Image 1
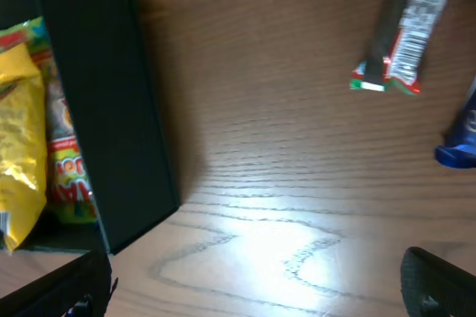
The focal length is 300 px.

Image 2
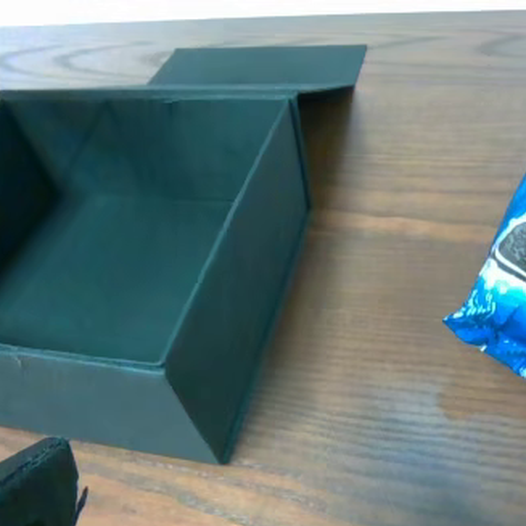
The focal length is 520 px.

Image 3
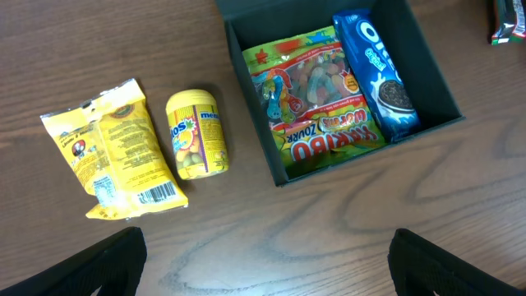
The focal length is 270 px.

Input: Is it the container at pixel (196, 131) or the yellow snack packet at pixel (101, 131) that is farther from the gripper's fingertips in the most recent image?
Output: The yellow snack packet
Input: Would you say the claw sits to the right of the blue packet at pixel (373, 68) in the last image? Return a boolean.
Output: False
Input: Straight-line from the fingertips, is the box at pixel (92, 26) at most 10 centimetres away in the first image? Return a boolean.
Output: False
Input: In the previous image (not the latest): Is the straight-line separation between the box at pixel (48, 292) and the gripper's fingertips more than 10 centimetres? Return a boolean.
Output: True
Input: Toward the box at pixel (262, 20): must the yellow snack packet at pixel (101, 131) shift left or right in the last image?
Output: Right
